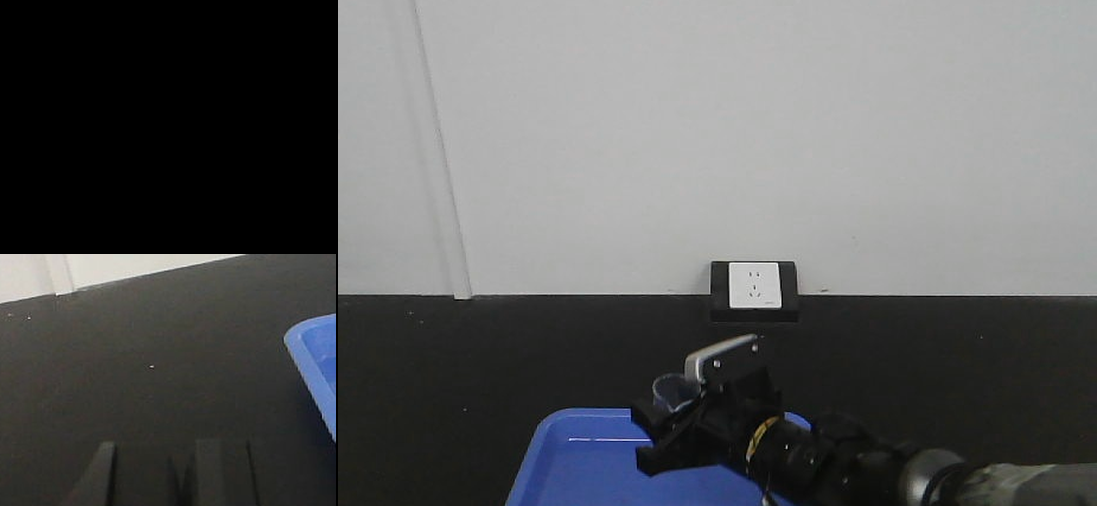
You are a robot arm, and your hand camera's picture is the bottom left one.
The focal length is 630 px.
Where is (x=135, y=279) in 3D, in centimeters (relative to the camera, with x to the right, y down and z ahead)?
(-4.3, -13.6, 83.5)

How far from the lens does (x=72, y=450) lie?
48.3cm

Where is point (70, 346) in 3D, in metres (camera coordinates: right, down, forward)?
(-0.103, -0.036, 0.667)

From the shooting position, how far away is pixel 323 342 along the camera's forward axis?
0.520m

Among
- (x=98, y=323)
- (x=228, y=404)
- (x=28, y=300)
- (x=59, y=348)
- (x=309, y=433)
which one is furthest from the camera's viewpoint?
(x=28, y=300)

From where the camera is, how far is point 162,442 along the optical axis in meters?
0.467

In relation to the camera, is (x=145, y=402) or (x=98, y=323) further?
(x=98, y=323)

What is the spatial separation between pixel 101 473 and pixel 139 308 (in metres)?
0.633

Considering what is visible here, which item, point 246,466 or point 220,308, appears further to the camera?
point 220,308

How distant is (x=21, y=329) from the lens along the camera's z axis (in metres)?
0.739

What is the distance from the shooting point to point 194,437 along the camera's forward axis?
1.522 feet

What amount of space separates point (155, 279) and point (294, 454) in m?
0.449

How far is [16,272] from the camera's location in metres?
0.836

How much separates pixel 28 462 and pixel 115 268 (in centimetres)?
41.7

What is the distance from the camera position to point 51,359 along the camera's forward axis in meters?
0.649

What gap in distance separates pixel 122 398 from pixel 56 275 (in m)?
0.348

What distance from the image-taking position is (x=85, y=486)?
0.331ft

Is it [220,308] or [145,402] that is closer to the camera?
[145,402]

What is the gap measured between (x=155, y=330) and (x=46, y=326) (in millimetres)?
152

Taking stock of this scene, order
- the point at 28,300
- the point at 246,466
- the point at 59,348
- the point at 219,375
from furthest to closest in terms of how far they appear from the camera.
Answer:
1. the point at 28,300
2. the point at 59,348
3. the point at 219,375
4. the point at 246,466

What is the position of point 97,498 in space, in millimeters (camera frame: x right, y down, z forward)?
(-10, 18, 97)

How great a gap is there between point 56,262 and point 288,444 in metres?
0.500

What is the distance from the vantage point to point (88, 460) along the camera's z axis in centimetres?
46.6
